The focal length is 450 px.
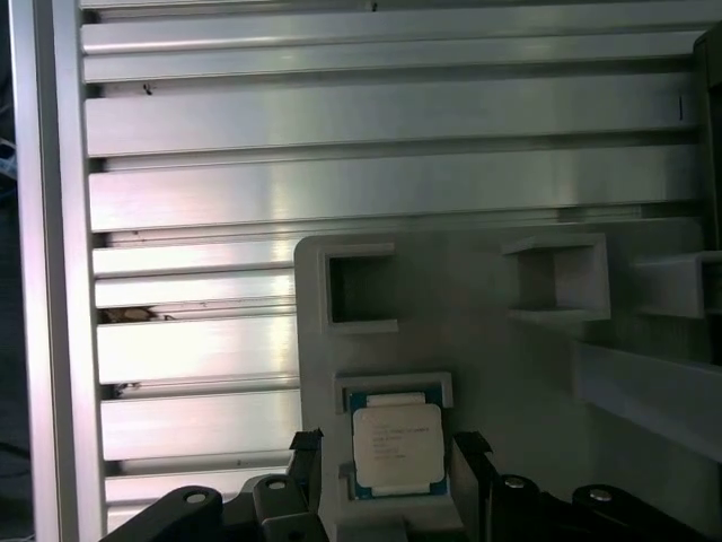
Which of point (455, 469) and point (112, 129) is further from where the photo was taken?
point (112, 129)

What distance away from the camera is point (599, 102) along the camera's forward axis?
0.787 ft

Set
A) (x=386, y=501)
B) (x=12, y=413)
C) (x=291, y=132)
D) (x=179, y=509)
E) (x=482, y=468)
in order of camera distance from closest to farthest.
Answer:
1. (x=179, y=509)
2. (x=482, y=468)
3. (x=386, y=501)
4. (x=291, y=132)
5. (x=12, y=413)

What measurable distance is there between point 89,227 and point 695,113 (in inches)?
13.02

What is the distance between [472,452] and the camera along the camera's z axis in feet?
0.425

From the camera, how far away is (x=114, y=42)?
0.234 meters

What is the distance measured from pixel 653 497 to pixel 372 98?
0.842ft

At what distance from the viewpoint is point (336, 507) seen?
0.736 feet

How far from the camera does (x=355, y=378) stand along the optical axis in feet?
0.709

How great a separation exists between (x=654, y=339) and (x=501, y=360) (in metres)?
0.083

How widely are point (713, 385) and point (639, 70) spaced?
184mm

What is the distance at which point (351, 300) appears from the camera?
228 mm

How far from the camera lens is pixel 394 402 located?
0.214 meters

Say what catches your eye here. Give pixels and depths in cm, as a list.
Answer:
- cpu [394, 448]: 21.3 cm

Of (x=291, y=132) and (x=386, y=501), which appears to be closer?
(x=386, y=501)

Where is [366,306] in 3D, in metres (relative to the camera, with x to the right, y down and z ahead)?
(0.003, 0.015, 0.228)

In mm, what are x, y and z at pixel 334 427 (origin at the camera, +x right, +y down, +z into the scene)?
(-13, 76, 225)

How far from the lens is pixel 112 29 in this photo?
0.234 metres
